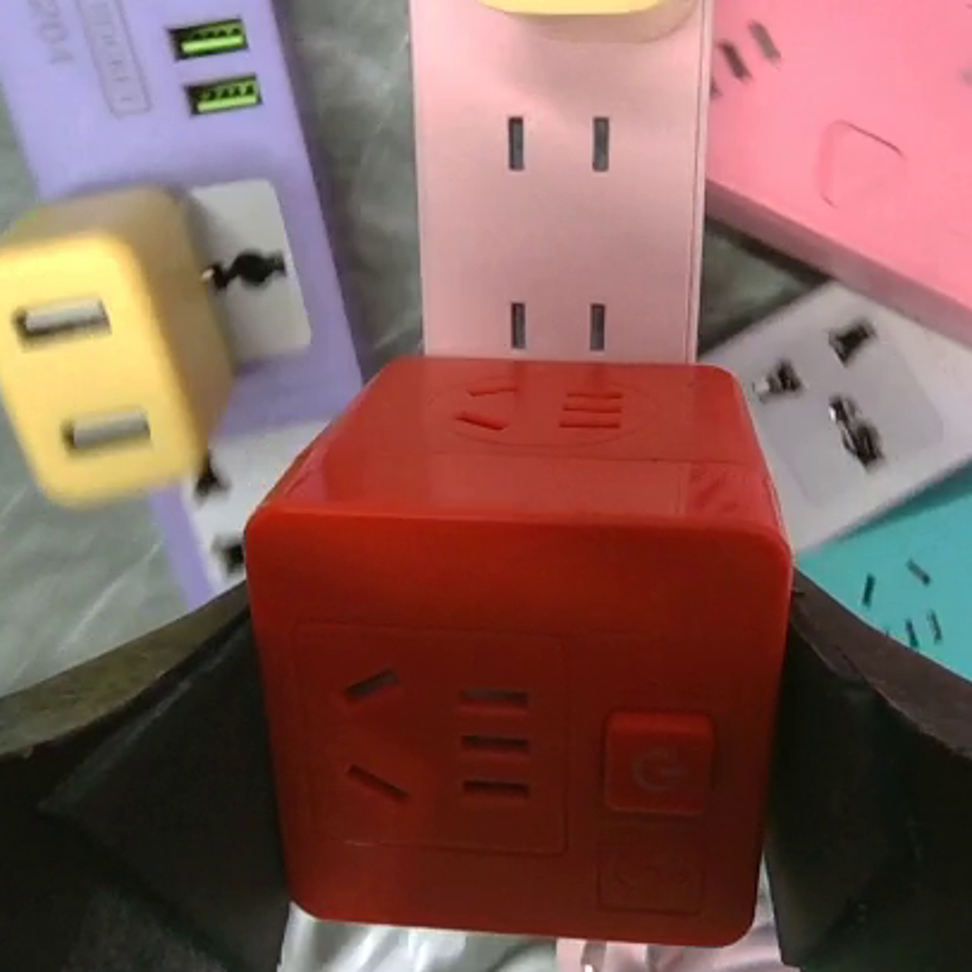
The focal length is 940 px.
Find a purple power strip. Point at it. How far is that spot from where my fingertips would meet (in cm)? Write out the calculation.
Where the fingertips would meet: at (536, 561), depth ≈ 14.9 cm
Purple power strip: at (70, 8), depth ≈ 15.7 cm
Forward = object depth − fingertip depth = 15.7 − 14.9 = 0.8 cm
Right of the fingertips ≈ -7.9 cm
Down from the fingertips ≈ -9.2 cm
Total distance = √(forward² + right² + down²) = √(0.8² + (-7.9)² + (-9.2)²) = 12.2 cm
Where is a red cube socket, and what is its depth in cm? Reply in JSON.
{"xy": [521, 562], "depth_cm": 9.8}
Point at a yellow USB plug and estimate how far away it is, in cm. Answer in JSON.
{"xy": [87, 304], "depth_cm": 13.4}
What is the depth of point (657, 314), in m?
0.150
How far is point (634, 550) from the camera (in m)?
0.097
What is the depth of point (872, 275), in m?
0.185
